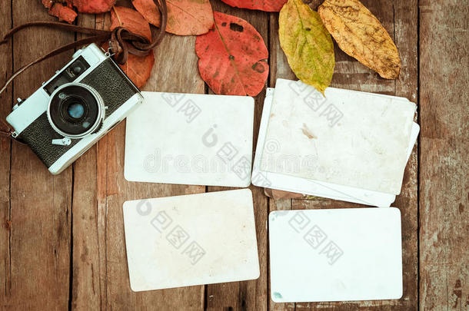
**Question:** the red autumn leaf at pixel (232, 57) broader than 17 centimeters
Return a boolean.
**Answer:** false

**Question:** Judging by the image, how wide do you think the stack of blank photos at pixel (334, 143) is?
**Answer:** 16.0 centimeters

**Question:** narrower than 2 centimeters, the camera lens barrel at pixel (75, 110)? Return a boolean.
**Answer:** false

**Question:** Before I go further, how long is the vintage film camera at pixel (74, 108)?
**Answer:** 11.3 centimeters

